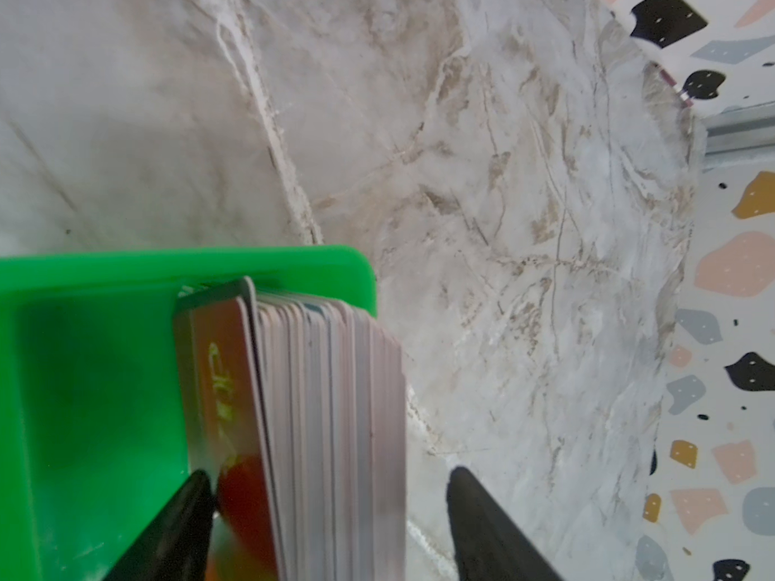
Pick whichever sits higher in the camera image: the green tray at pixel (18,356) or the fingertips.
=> the green tray at pixel (18,356)
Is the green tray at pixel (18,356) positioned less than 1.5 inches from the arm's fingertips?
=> no
